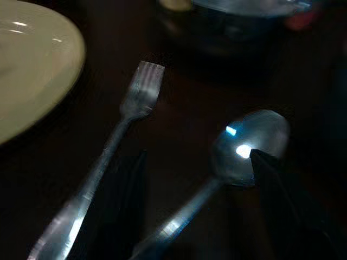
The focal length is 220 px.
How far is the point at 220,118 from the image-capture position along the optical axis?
17.5cm

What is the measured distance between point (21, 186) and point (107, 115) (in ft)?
0.238

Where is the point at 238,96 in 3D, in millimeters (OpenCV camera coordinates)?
(56, -28, 191)

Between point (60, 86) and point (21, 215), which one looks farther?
point (60, 86)

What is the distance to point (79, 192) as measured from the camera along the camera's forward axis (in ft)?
0.445

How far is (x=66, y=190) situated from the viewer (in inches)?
5.38

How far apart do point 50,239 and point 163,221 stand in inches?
2.38

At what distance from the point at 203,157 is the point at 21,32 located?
221mm

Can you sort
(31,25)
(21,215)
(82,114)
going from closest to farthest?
1. (21,215)
2. (82,114)
3. (31,25)

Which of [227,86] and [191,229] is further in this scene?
[227,86]

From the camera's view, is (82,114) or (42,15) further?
(42,15)

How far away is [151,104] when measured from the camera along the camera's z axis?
182mm

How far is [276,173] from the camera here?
3.25 inches

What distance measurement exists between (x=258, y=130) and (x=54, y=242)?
5.57 inches

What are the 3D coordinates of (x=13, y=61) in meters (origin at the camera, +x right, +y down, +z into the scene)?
(-0.146, -0.061, 0.202)

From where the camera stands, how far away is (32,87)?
0.180 meters

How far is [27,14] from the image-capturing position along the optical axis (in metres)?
0.229

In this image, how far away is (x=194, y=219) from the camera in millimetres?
130

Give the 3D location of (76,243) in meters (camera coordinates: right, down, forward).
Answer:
(-0.026, 0.031, 0.060)

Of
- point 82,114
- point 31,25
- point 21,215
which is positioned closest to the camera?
point 21,215

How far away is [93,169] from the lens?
0.479 ft

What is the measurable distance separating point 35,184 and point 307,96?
224mm
